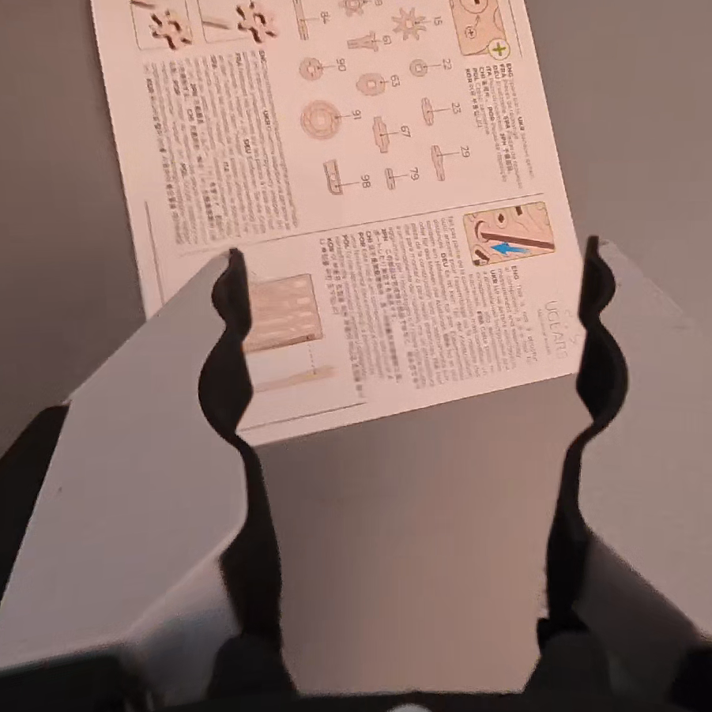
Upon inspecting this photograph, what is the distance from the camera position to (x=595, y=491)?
0.246 ft

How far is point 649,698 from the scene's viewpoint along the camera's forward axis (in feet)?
0.226

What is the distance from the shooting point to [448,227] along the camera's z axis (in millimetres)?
207

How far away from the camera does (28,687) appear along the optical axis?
0.211 feet

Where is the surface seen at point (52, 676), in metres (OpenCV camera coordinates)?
(-0.027, 0.029, 0.065)

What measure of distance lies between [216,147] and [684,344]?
0.516 ft

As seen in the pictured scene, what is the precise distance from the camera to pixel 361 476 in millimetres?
202

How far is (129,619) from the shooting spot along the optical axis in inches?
2.69

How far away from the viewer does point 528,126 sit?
0.688ft

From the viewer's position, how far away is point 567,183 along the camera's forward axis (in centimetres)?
21.1

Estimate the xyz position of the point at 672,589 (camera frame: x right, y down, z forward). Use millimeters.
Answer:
(33, 24, 65)

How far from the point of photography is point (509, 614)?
203 millimetres

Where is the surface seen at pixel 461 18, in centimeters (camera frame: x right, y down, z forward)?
(3.8, -11.8, 20.9)
